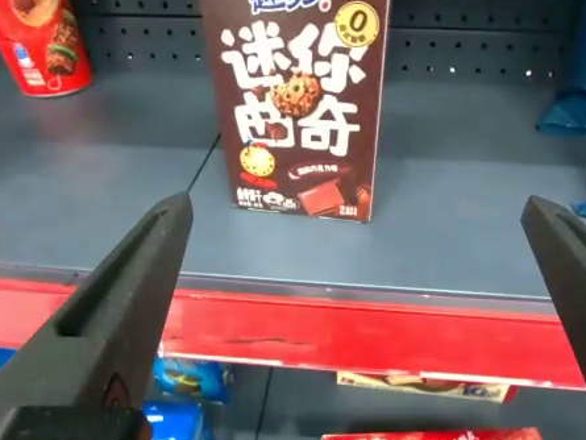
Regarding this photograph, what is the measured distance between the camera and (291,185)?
272 millimetres

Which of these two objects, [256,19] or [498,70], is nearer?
[256,19]

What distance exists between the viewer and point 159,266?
0.101 m

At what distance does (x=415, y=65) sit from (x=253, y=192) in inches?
11.12

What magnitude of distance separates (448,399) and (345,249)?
1.597ft

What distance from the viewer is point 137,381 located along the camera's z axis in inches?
3.48

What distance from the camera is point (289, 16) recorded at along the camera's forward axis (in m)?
0.218

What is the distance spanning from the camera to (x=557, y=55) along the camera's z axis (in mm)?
430

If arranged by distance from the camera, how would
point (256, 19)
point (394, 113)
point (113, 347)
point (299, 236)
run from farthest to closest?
point (394, 113) > point (299, 236) > point (256, 19) > point (113, 347)

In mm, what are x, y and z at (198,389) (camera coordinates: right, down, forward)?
(-139, 247, 640)

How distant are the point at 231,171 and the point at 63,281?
115mm

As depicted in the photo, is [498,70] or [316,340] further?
[498,70]

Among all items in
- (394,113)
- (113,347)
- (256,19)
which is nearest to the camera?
(113,347)

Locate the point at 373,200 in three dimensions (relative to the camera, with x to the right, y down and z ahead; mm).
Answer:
(55, -13, 294)

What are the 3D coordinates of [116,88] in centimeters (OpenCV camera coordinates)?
(-18.2, -13.6, 45.9)

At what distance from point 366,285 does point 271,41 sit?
14.0cm

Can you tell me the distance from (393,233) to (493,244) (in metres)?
0.061

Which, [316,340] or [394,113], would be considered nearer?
[316,340]

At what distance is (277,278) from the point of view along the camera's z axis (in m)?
0.242

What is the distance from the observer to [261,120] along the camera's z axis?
0.830ft

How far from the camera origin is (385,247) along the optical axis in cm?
25.8

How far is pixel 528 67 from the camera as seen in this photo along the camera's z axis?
0.442 metres

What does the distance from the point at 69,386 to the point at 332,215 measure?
221mm
